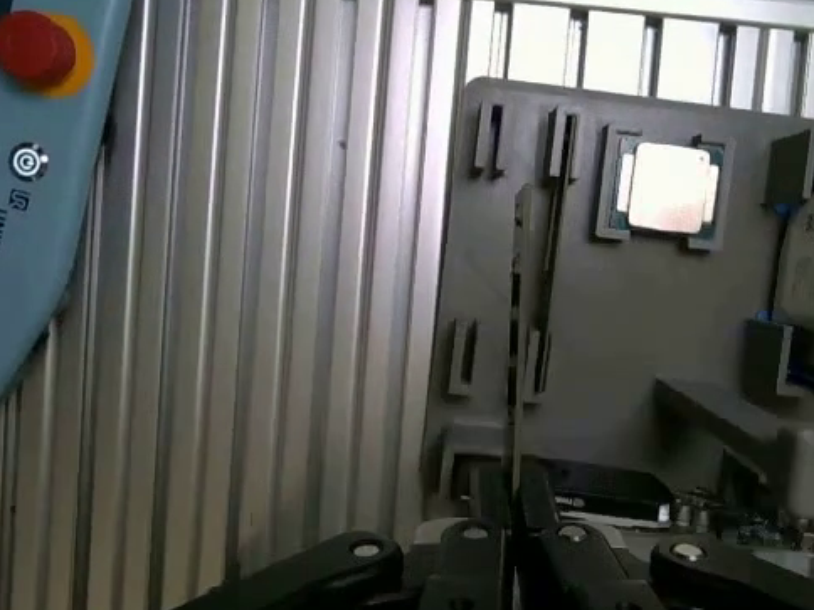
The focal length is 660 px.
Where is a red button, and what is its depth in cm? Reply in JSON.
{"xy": [34, 49], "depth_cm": 27.4}
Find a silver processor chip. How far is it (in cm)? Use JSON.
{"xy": [668, 182], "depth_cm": 32.6}
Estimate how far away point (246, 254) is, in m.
0.347
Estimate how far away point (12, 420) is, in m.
0.345
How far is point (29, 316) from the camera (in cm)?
30.3
